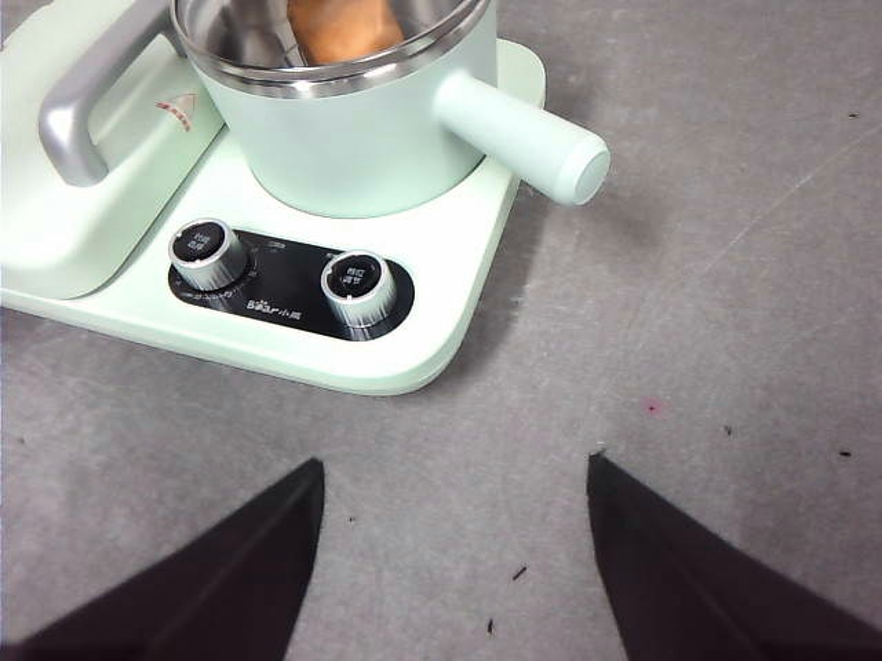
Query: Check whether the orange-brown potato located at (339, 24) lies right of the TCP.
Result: No.
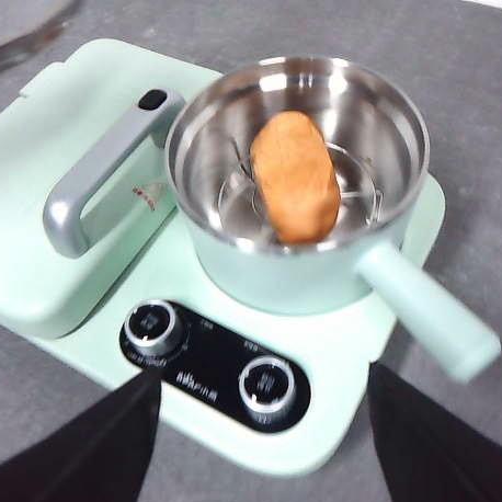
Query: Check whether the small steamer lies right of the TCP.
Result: Yes.
